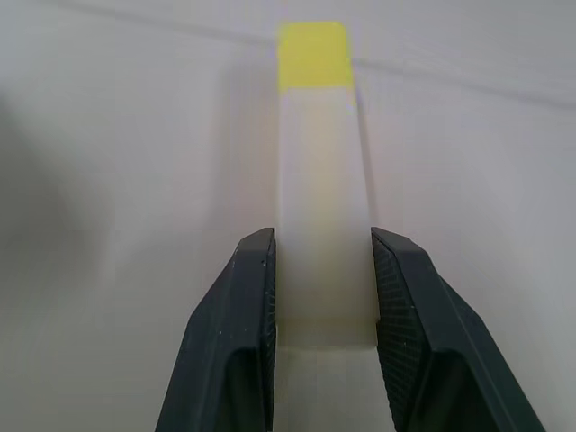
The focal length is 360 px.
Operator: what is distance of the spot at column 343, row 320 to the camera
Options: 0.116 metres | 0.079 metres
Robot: 0.079 metres
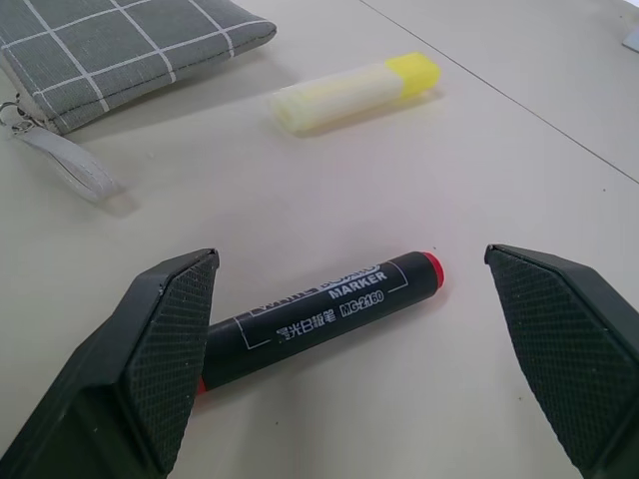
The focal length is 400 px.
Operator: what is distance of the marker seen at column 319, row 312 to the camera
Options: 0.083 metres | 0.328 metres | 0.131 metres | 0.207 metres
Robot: 0.131 metres
